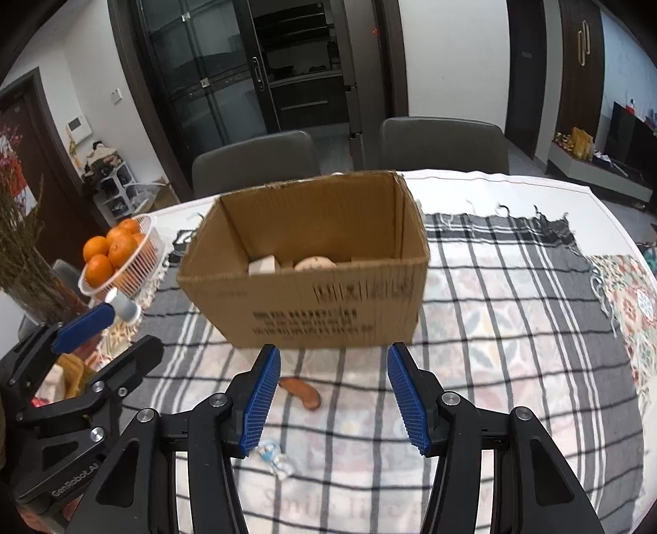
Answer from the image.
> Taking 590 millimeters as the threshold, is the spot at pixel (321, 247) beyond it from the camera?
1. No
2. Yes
1
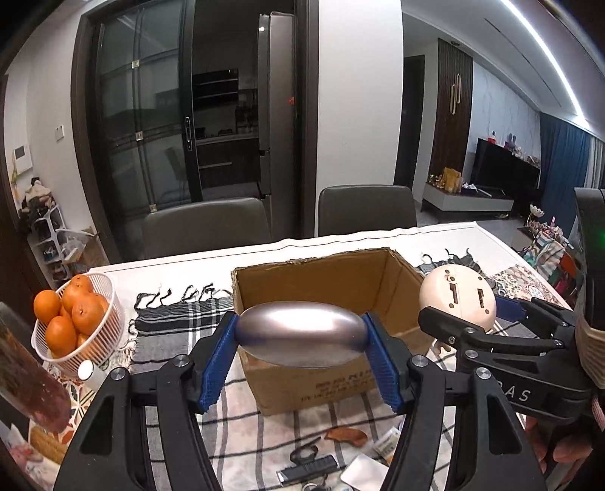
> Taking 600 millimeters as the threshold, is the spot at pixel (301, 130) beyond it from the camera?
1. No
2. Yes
2
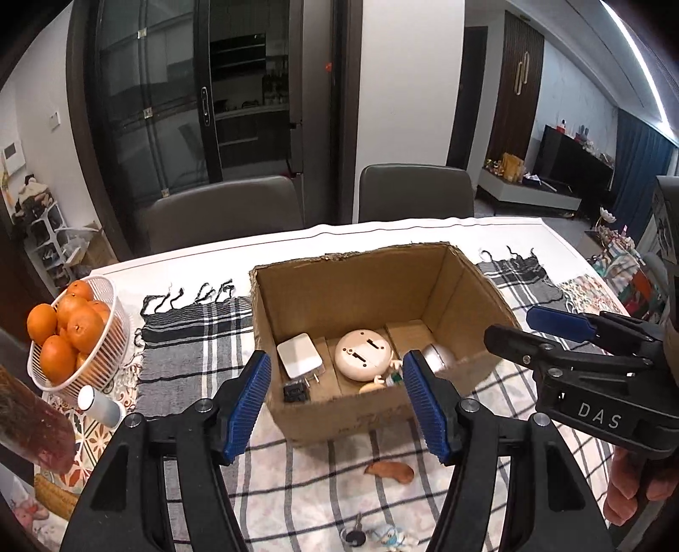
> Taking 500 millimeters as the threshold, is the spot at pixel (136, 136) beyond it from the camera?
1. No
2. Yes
2
